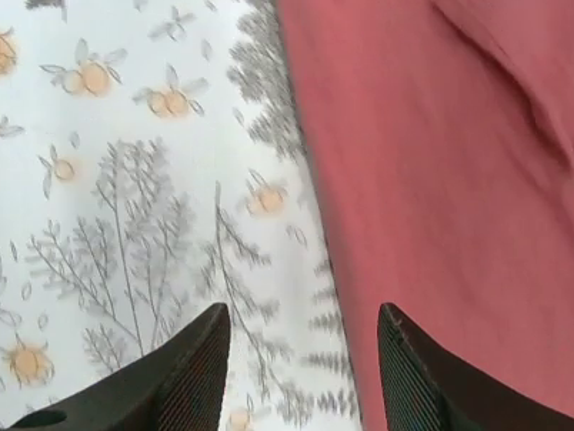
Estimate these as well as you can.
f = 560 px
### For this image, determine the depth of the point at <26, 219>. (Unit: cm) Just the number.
25.4

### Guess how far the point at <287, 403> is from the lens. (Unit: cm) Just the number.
26.4

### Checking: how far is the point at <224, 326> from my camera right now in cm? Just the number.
14.7

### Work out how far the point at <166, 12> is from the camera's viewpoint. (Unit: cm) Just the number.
25.4

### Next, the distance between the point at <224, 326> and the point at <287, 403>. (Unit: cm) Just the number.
13.3

